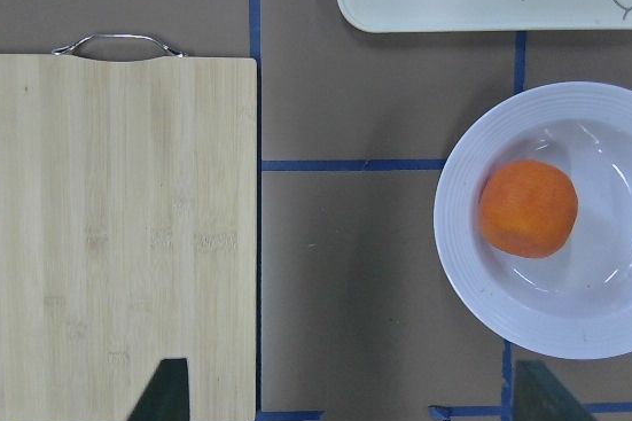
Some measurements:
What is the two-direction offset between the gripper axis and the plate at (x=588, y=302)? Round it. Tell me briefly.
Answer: Go 10 inches to the right and 3 inches down.
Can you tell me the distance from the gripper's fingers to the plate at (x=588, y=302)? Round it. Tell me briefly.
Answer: Close to 16 inches.
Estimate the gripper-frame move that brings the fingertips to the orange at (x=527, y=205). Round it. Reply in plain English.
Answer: Roughly 7 inches to the right, 1 inch up and 11 inches forward.
